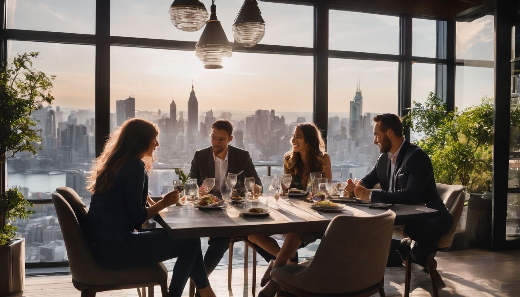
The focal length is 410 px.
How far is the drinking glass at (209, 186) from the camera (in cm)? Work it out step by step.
Edge pixels: (208, 177), (208, 193)
Actual span ≈ 10.6 cm
Span in pixels = 193 − 177 = 16 px
Depth = focal length × actual span ÷ span in pixels = 410 × 10.6 ÷ 16 = 271.6 cm
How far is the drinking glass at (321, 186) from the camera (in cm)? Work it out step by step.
Edge pixels: (315, 186), (332, 186)
Actual span ≈ 12.0 cm
Span in pixels = 332 − 315 = 17 px
Depth = focal length × actual span ÷ span in pixels = 410 × 12.0 ÷ 17 = 289.4 cm
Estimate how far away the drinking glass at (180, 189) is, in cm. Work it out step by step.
Edge pixels: (178, 180), (181, 206)
Actual span ≈ 17.3 cm
Span in pixels = √((181 − 178)² + (206 − 180)²) = 26 px
Depth = focal length × actual span ÷ span in pixels = 410 × 17.3 ÷ 26 = 272.8 cm
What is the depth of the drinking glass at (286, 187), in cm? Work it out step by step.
Edge pixels: (290, 174), (285, 197)
Actual span ≈ 18.2 cm
Span in pixels = √((290 − 285)² + (197 − 174)²) = 24 px
Depth = focal length × actual span ÷ span in pixels = 410 × 18.2 ÷ 24 = 310.9 cm
